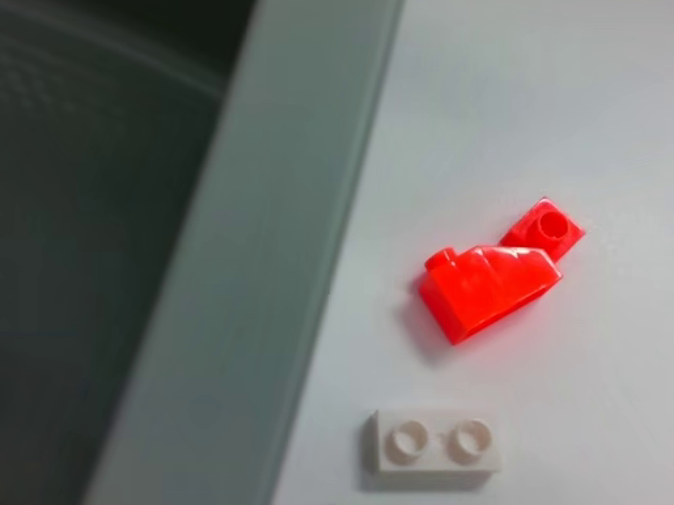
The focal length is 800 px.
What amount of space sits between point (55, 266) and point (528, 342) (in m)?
0.13

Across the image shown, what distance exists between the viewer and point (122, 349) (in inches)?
8.08

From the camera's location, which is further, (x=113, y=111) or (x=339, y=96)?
(x=113, y=111)

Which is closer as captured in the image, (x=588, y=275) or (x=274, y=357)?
(x=274, y=357)

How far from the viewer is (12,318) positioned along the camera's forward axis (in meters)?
0.20

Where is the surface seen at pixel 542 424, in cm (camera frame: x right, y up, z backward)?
(5.5, -4.6, -21.5)

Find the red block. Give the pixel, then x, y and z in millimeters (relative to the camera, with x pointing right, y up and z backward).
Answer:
[486, 287], at (40, -9, -213)

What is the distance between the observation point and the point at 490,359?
0.722ft

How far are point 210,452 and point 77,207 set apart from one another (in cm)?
18.1

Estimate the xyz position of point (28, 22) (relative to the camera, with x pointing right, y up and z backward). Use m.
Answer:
(-0.091, 0.067, -0.237)

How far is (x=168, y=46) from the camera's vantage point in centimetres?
23.4

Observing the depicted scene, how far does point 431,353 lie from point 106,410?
0.09m

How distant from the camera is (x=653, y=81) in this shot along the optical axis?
0.848 feet

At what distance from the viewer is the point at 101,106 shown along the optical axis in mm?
230

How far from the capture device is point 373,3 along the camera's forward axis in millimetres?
63

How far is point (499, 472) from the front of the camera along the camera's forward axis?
0.21 meters

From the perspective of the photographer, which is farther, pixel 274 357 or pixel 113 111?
pixel 113 111

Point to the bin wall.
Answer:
(262,287)

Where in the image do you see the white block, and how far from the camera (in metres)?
(433,446), 0.199 metres

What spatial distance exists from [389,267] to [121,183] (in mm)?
79
